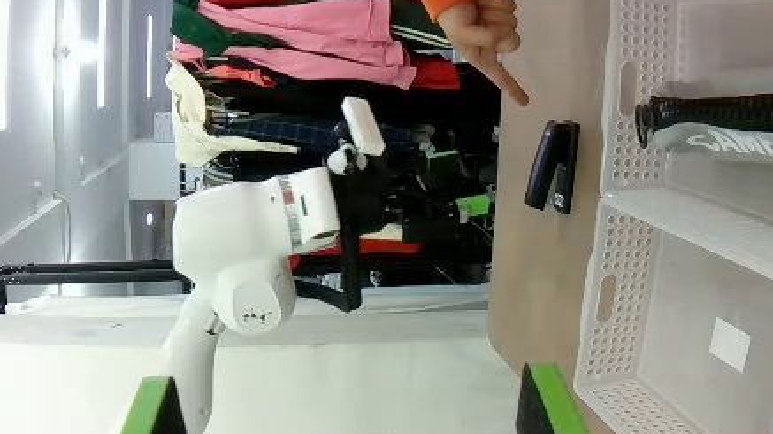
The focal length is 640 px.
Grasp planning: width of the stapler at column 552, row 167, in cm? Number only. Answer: 5.5
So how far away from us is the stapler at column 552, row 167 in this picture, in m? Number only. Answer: 0.779
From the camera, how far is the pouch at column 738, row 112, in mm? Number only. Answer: 389
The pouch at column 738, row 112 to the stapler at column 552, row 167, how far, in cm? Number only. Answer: 39.1
